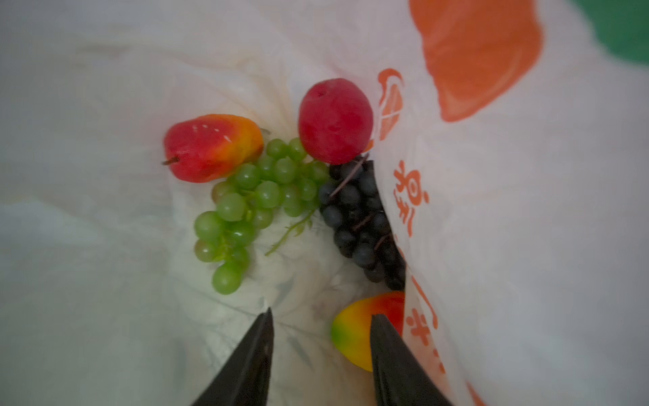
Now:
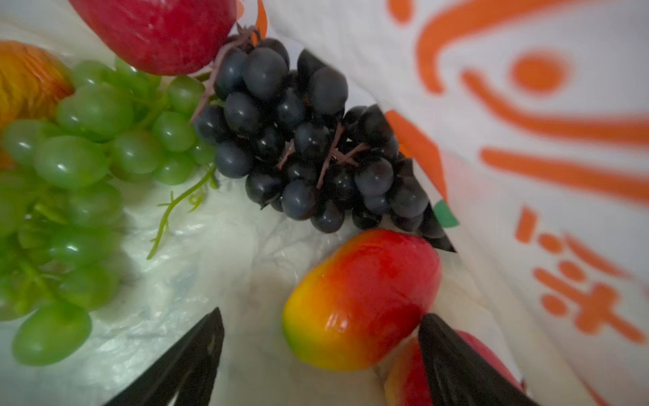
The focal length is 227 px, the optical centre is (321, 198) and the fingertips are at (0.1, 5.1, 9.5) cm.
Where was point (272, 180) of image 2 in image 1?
[352, 237]
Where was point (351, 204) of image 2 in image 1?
[389, 269]
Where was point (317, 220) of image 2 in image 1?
[369, 272]
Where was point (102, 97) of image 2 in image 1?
[289, 165]
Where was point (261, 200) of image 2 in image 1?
[342, 246]
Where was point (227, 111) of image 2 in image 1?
[344, 192]
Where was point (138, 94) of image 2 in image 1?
[297, 164]
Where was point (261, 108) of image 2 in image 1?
[361, 197]
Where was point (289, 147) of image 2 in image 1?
[363, 220]
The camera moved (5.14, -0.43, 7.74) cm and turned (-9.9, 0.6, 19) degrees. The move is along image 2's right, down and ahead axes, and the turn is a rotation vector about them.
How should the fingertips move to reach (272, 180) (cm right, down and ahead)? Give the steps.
Match in image 1: (352, 237)
Lens distortion: small
With the camera's turn undone = (352, 237) rotated by (9.9, -0.6, -19) degrees = (354, 186)
Parallax in x = 354 - 272 = 82 px
Pixels from centre = 354 - 321 = 33 px
Depth = (focal length * move right - pixels from centre * move ahead) / parallax = (227 * 5.14 - 33 * 7.74) / 82 = (1166.78 - 255.42) / 82 = 911.36 / 82 = 11.1 cm
Right of the camera = (x - centre x) * depth / focal length = (272 - 321) * 11.1 / 227 = -2.4 cm
Down from the camera = (y - centre y) * depth / focal length = (180 - 198) * 11.1 / 227 = -0.9 cm
From the fingertips = (right, down, depth) - fingertips = (-2.4, -0.9, 11.1) - (0.1, 5.1, 9.5) = (-2.5, -6.0, 1.6) cm
If I closed now, would that point be between the fingertips? no
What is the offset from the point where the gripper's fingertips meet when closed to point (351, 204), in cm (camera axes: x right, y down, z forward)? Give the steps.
Match in image 1: (389, 269)
Lens distortion: small
With the camera's turn undone = (389, 269) rotated by (9.9, -0.6, -19) degrees = (397, 204)
Parallax in x = 397 - 351 = 46 px
Pixels from centre = 397 - 321 = 76 px
Depth = (focal length * move right - pixels from centre * move ahead) / parallax = (227 * 5.14 - 76 * 7.74) / 46 = (1166.78 - 588.24) / 46 = 578.54 / 46 = 12.6 cm
Right of the camera = (x - centre x) * depth / focal length = (351 - 321) * 12.6 / 227 = 1.7 cm
Down from the camera = (y - centre y) * depth / focal length = (204 - 198) * 12.6 / 227 = 0.3 cm
From the fingertips = (right, down, depth) - fingertips = (1.7, 0.3, 12.6) - (0.1, 5.1, 9.5) = (1.6, -4.8, 3.1) cm
If I closed now, would that point be between the fingertips? no
